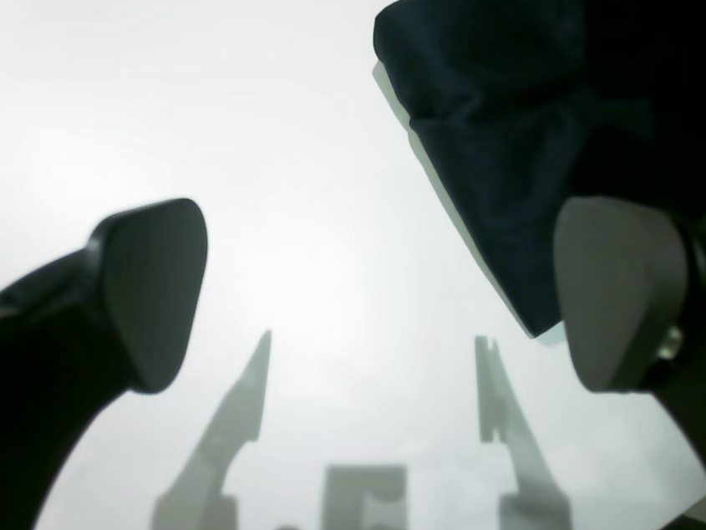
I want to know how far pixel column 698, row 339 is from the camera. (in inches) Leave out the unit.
2.4
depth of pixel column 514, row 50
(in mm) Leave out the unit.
258
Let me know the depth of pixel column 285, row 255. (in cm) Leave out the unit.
24.2
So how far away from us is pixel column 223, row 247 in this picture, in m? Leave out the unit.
0.244
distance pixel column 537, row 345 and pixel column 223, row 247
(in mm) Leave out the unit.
172
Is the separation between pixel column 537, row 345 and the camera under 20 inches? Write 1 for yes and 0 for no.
1
